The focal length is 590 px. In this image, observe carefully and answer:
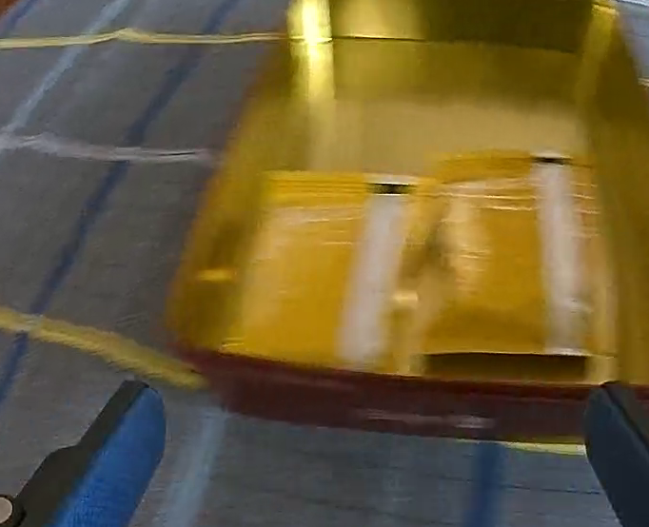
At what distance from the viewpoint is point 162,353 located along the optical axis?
0.235 m

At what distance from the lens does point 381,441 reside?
20.6 centimetres

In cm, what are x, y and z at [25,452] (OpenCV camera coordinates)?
(-12.6, 8.0, 21.4)

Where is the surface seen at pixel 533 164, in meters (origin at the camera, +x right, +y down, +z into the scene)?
(0.092, -0.044, 0.246)

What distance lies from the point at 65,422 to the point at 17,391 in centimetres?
3.2

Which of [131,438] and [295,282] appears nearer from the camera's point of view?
[131,438]

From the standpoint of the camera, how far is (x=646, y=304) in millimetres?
216

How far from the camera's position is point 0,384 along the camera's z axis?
23.4cm

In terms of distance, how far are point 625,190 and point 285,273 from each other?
0.166 metres

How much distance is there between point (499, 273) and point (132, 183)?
190 mm

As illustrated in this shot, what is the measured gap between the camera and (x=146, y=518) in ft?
0.640

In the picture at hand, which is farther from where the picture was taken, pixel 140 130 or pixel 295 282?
pixel 140 130

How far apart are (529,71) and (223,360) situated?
0.797 feet

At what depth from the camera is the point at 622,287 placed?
22.7cm

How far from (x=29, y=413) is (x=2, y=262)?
0.301 feet

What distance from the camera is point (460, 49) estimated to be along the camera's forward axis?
1.068ft

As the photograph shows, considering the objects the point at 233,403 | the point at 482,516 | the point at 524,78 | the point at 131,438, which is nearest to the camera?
the point at 131,438

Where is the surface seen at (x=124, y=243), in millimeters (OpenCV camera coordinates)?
(-97, -8, 271)

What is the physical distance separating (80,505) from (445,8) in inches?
12.37

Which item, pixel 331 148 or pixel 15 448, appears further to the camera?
pixel 331 148

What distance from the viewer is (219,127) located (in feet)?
1.018

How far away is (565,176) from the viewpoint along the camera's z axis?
0.785ft

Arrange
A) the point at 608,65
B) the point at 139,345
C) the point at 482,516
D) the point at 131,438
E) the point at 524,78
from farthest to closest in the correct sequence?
1. the point at 524,78
2. the point at 608,65
3. the point at 139,345
4. the point at 482,516
5. the point at 131,438
